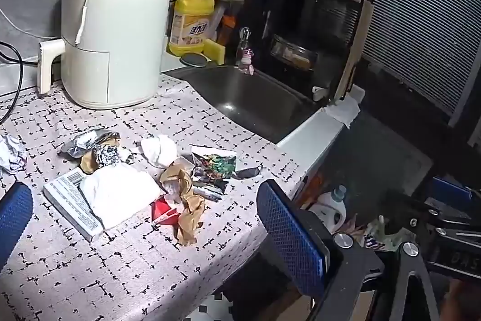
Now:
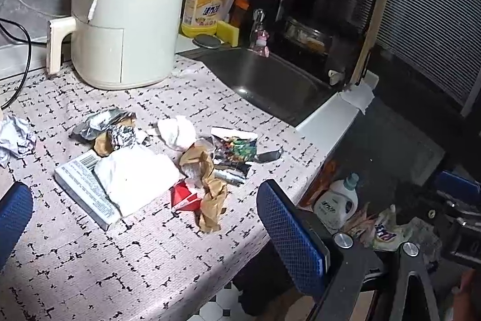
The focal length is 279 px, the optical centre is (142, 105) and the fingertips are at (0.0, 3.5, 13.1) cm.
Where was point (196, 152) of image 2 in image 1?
[174, 170]
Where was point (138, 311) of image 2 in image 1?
[118, 316]
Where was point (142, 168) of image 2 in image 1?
[124, 184]
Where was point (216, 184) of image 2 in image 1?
[195, 199]
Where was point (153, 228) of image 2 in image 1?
[134, 240]
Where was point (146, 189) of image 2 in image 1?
[128, 204]
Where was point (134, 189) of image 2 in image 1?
[116, 205]
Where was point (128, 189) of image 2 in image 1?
[110, 204]
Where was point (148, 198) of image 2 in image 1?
[129, 212]
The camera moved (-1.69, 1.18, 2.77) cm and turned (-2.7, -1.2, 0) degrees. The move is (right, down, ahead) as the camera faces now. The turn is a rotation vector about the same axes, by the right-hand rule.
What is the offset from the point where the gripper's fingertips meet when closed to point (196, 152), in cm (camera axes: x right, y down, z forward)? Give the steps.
In image 1: (174, 170)
Lens distortion: small
With the camera's turn undone = (174, 170) rotated by (2.7, 1.2, 0) degrees = (180, 156)
Disparity in x = 180 − 196 = -16 px
Pixels from centre = 180 − 142 = 38 px
Depth = (focal length × move right − pixels from centre × move ahead) ÷ disparity = (279 × (-1.69) − 38 × 2.77) ÷ (-16) = (-471.51 − 105.26) ÷ (-16) = -576.77 ÷ (-16) = 36.0 cm
Right of the camera ≈ 7.1 cm
Down from the camera ≈ 6.3 cm
From the fingertips = (right, down, depth) − fingertips = (7.1, 6.3, 36.0) − (0.0, 3.5, 13.1) = (7.1, 2.8, 22.9) cm
Would the fingertips close on that exact spot? no
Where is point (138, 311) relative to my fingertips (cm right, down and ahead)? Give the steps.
In image 1: (118, 316)
Lens distortion: too large to triangulate
Depth by eye ≈ 22.8 cm
Right of the camera ≈ -0.4 cm
Down from the camera ≈ 21.2 cm
From the fingertips = (right, down, depth) − fingertips = (-0.4, 21.2, 22.8) − (0.0, 3.5, 13.1) = (-0.4, 17.7, 9.7) cm
Would the fingertips close on that exact spot? no
